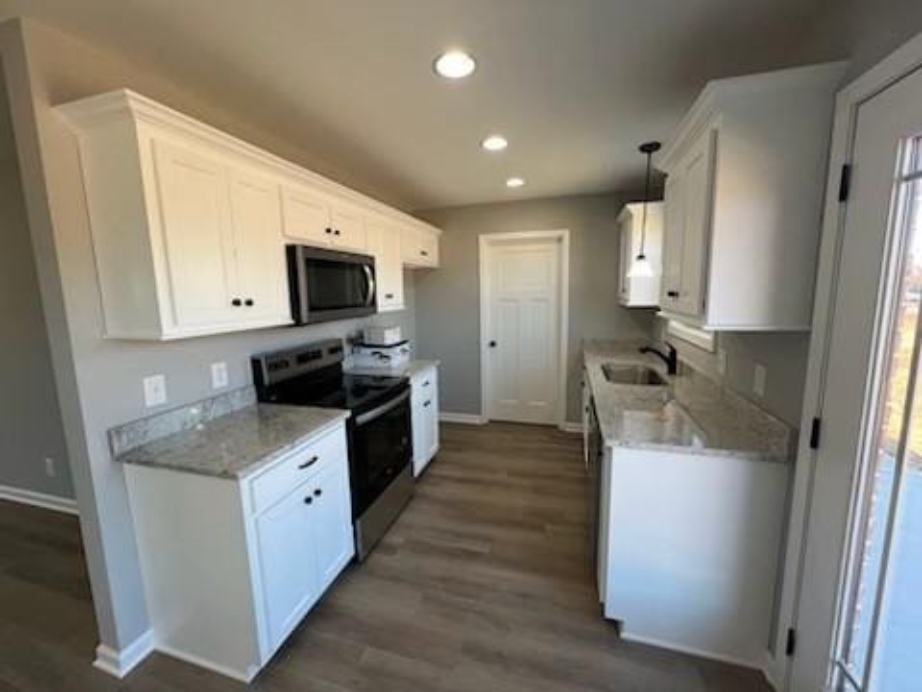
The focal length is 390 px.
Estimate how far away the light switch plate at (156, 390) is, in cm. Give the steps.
Edges: (152, 375), (156, 406)
Physical size: about 14.2 cm
Apparent size = sqrt((156 - 152)^2 + (406 - 375)^2) = 31 px
Depth = focal length * physical size / apparent size = 390 * 14.2 / 31 = 178.6 cm
